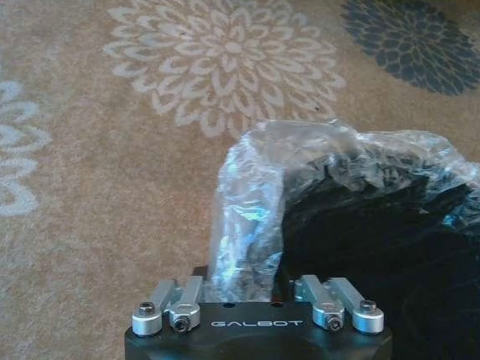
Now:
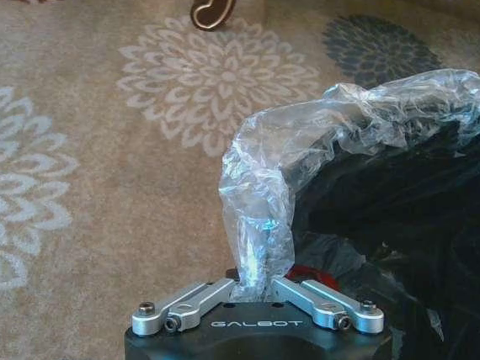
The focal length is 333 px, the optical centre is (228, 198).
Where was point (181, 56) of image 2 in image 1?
[180, 22]
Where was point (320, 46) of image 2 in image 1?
[338, 20]
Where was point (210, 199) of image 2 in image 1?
[205, 187]
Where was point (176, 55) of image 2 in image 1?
[174, 20]
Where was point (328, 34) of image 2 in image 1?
[348, 6]
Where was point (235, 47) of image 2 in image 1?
[242, 15]
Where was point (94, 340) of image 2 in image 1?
[54, 353]
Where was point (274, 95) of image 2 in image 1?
[285, 71]
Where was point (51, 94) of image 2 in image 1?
[24, 56]
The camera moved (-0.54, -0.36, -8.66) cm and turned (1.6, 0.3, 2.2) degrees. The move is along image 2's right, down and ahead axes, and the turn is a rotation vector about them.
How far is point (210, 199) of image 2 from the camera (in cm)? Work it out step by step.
In image 1: (205, 187)
Lens distortion: small
Without the rotation = (205, 187) rotated by (-1.6, -0.3, -2.2) degrees = (203, 197)
Shift in x = 203 - 210 = -7 px, too small to triangulate
Depth by eye ≈ 56.6 cm
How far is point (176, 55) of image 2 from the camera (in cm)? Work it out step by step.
In image 1: (174, 20)
Lens distortion: small
Without the rotation = (174, 20) rotated by (-1.6, -0.3, -2.2) degrees = (166, 34)
Shift in y = 34 - 55 = -21 px
Pixels from centre = 34 - 198 = -164 px
Depth = (focal length × move down - pixels from centre × move ahead) / shift = (333 × (-0.36) - (-164) × (-8.66)) / (-21) = (-119.88 - 1420.24) / (-21) = -1540.12 / (-21) = 73.3 cm
